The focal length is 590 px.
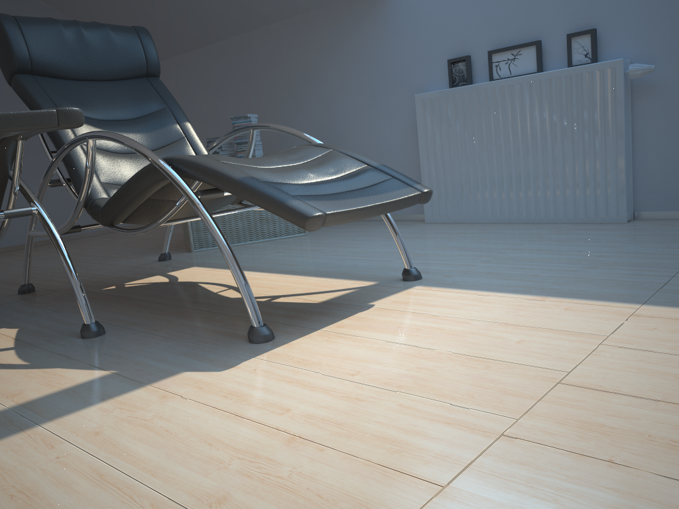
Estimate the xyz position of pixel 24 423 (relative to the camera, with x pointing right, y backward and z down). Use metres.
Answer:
(-0.68, -1.27, 0.37)

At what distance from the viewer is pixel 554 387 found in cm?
117

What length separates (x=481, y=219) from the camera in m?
3.47

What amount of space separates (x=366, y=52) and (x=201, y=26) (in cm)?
157

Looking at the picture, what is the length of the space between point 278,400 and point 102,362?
653mm

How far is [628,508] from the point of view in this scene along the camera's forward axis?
2.57 feet

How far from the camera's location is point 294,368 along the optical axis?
1428 millimetres

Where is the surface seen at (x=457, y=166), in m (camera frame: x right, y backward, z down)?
(0.71, -3.51, -0.53)

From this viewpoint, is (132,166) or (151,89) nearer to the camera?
(132,166)

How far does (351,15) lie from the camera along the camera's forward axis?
155 inches

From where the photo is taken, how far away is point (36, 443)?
1173 millimetres

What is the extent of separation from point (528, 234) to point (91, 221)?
12.8 ft

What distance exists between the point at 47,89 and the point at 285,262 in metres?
1.30

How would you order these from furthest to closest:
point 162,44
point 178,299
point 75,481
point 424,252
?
point 162,44 → point 424,252 → point 178,299 → point 75,481

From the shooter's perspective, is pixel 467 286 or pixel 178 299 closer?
pixel 467 286

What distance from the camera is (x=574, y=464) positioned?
2.94 ft

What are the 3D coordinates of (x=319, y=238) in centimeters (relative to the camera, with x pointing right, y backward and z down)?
(-12, -359, -10)

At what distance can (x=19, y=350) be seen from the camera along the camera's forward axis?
6.04ft

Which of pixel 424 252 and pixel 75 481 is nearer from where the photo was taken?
pixel 75 481

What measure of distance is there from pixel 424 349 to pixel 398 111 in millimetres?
2668

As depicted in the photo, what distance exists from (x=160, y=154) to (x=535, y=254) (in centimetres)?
172

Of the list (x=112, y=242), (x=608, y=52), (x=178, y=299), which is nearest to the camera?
(x=178, y=299)

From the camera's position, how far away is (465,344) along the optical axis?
147 centimetres
